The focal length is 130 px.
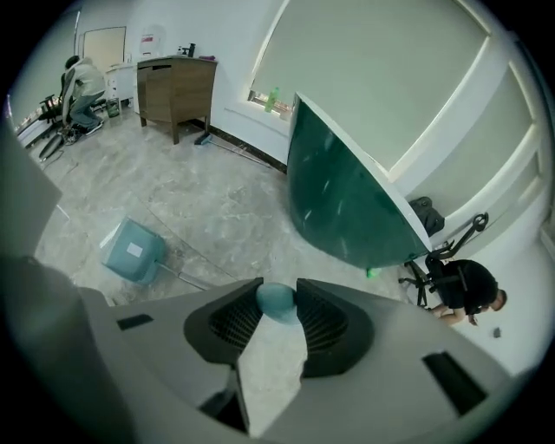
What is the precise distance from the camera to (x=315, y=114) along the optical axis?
0.349 metres

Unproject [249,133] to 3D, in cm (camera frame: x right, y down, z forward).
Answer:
(-29.1, -82.7, 114.0)

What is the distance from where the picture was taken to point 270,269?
683 mm

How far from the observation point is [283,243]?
808 mm

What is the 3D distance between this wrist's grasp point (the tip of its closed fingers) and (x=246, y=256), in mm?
613

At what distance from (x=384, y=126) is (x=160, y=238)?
1759 mm

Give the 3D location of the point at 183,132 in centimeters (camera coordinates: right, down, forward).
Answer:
(-108.6, -97.0, 113.7)

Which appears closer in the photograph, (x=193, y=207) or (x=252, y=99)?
(x=193, y=207)

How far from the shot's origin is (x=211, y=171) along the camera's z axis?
0.942 m

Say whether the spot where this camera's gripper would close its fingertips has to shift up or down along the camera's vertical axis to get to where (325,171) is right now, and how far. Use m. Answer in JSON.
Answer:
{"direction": "up", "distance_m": 0.224}

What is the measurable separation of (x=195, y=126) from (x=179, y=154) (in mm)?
727

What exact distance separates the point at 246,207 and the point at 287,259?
429mm

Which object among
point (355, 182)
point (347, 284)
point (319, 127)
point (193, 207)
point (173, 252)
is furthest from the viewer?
point (347, 284)

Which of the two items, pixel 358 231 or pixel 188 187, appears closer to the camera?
pixel 358 231

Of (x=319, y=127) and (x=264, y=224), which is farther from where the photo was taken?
(x=264, y=224)

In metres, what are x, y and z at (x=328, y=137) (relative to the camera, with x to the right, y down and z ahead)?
(0.156, -0.254, 0.364)

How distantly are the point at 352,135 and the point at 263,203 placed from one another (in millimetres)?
996

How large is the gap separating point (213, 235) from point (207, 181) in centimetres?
44.2

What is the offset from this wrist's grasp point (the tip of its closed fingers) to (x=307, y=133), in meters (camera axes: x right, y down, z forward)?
(0.110, -0.358, 0.315)

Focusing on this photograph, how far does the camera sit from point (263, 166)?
123.3 centimetres

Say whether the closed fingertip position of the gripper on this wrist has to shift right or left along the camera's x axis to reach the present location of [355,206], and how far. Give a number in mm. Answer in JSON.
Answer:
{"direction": "right", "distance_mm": 315}

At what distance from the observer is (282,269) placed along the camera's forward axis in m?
0.706

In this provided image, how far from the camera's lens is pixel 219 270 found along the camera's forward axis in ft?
1.906

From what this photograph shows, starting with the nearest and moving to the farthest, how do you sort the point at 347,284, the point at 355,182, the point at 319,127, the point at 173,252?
the point at 319,127
the point at 355,182
the point at 173,252
the point at 347,284

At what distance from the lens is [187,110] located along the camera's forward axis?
0.856 metres

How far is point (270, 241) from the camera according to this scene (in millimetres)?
781

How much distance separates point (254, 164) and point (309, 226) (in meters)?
0.828
